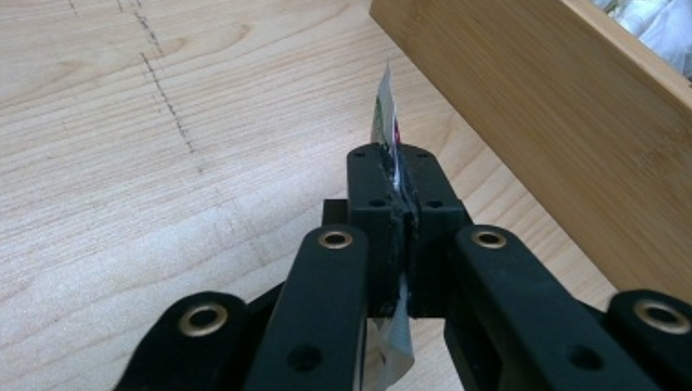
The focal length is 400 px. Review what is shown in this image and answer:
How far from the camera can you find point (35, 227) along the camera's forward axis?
0.467ft

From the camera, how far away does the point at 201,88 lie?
0.607ft

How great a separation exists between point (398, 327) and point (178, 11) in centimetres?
20.1

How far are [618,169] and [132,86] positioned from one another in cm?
20.5

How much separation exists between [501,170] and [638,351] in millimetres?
144

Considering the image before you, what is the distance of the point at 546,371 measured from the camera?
0.05 meters

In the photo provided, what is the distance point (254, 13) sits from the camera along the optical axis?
21.8cm

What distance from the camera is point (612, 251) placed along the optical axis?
162 mm

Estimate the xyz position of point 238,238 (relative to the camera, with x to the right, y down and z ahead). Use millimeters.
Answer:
(-41, 16, 153)

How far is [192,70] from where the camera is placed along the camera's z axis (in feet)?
0.62

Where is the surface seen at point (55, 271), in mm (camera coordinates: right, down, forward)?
(-98, 26, 137)

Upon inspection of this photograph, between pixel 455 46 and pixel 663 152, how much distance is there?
0.327 feet

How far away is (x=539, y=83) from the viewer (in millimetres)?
160

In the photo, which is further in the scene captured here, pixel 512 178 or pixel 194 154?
pixel 512 178

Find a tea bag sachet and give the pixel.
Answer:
(384, 125)

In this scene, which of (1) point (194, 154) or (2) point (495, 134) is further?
(2) point (495, 134)

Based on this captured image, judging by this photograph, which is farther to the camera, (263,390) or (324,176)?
(324,176)

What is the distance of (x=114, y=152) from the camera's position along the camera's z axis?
161mm
